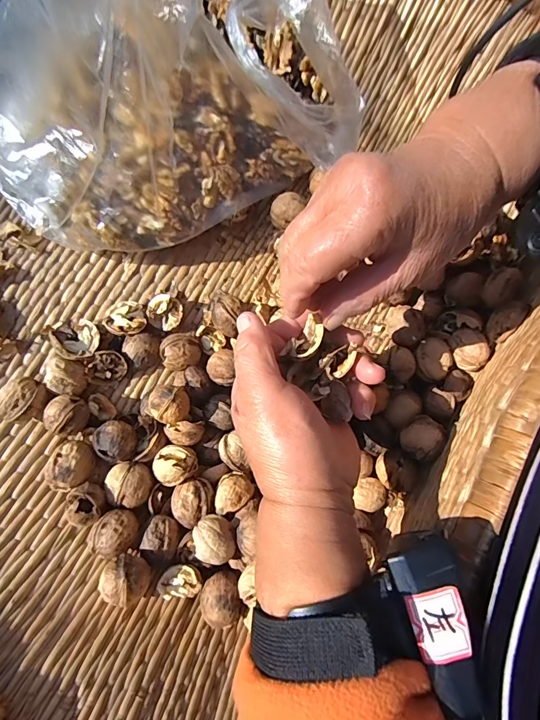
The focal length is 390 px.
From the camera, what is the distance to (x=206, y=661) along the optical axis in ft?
0.86

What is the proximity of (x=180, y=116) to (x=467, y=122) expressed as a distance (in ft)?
0.76

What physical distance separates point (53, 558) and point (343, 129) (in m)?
0.37

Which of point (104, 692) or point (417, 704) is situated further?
point (104, 692)

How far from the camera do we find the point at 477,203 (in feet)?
0.59

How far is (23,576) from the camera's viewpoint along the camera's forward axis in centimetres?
26.7

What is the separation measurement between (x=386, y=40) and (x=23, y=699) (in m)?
0.54

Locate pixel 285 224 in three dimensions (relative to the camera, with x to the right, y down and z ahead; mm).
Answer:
(14, -117, 337)

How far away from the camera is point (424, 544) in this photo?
0.18 m

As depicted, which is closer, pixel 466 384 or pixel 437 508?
pixel 437 508

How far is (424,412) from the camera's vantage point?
12.38 inches

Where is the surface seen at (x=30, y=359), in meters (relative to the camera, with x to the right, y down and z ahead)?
(-0.197, -0.001, 0.323)

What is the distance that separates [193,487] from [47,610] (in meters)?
0.12

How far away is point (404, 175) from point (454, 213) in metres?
0.03

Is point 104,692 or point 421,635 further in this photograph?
point 104,692

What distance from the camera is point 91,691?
23.4 centimetres

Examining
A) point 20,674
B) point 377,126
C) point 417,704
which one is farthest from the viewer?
point 377,126

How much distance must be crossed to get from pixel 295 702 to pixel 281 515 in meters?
0.07

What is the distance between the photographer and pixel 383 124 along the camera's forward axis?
35.3cm

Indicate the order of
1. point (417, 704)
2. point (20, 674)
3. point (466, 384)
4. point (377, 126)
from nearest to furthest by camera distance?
point (417, 704)
point (20, 674)
point (466, 384)
point (377, 126)

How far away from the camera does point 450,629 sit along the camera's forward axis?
0.17m

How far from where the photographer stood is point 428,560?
0.18 metres

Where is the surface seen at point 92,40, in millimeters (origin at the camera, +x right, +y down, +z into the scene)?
(-86, -155, 192)
